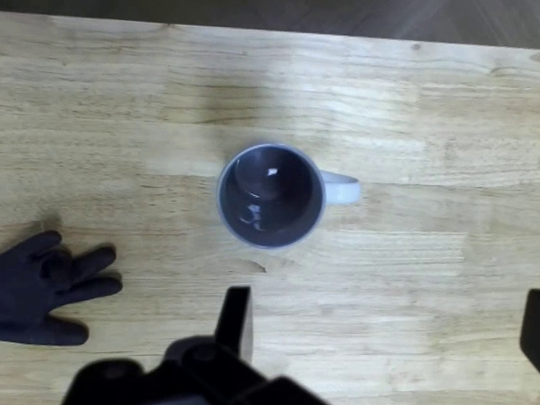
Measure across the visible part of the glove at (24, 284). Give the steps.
Real size ≈ 11.0 cm
Edges: (7, 250), (56, 345)
Size in the image = sqrt((56 - 7)^2 + (345 - 250)^2) = 107 px
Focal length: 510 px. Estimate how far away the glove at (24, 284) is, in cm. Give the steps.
Distance = focal length * real size / size in the image = 510 * 11.0 / 107 = 52.4 cm
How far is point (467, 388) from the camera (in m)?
0.622
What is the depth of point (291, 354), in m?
0.580
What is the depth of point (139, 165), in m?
0.493
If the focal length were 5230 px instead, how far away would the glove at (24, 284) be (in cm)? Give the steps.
Distance = focal length * real size / size in the image = 5230 * 11.0 / 107 = 537.7 cm
